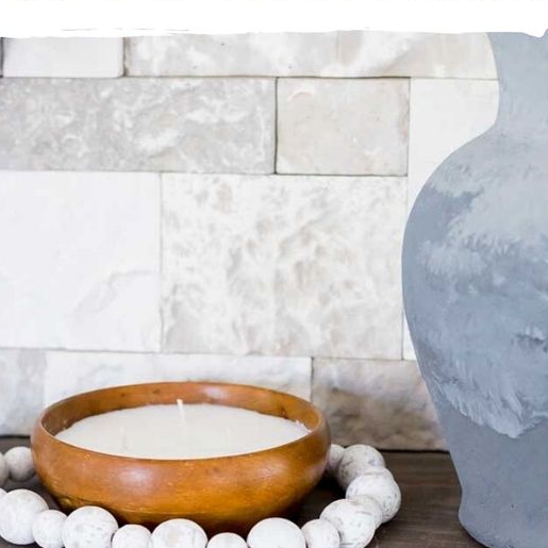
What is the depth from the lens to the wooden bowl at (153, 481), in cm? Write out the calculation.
Edges: (31, 438), (326, 465)
Real span across the view ≈ 17.0 cm
Apparent span = √((326 − 31)² + (465 − 438)²) = 296 px
Focal length ≈ 1220 px
Depth = focal length × real span ÷ apparent span = 1220 × 17.0 ÷ 296 = 70.1 cm
